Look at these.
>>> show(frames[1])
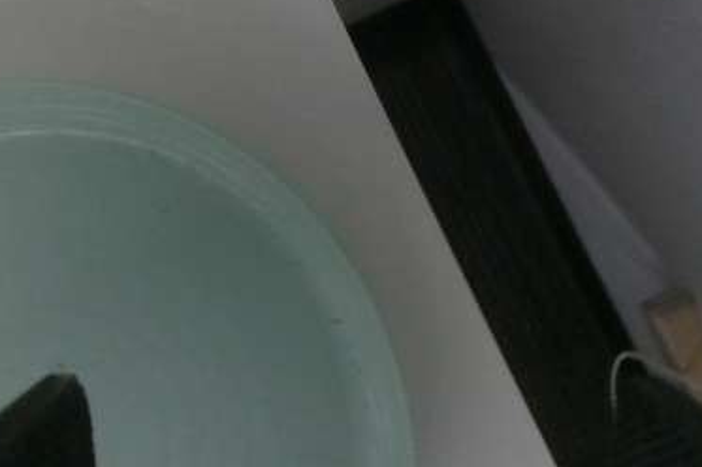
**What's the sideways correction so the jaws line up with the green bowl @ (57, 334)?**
My estimate is 6.9 cm to the left.

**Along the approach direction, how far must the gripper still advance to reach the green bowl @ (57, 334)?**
Still 9.6 cm.

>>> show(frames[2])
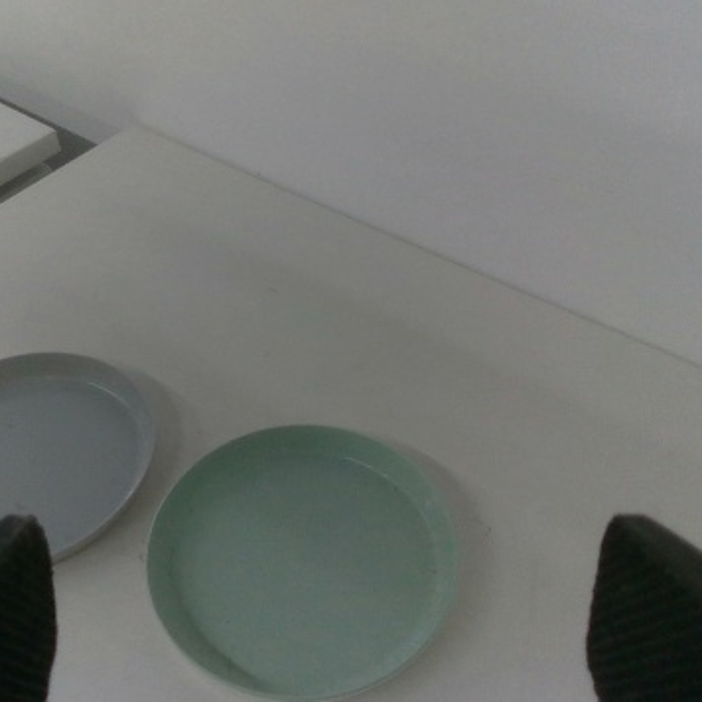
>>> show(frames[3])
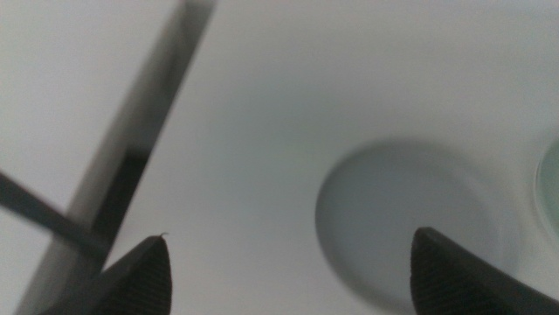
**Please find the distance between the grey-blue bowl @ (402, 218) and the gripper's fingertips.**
The grey-blue bowl @ (402, 218) is 28.3 cm away.

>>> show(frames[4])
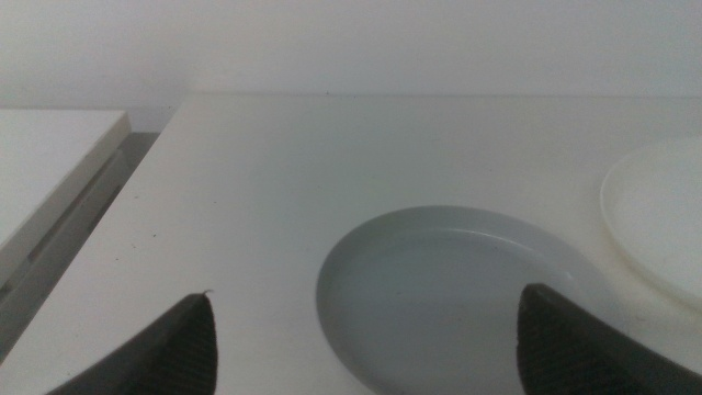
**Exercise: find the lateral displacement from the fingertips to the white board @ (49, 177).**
Best guess: 27.1 cm to the left.

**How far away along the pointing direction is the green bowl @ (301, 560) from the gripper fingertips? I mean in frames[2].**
Around 36.6 cm to go.

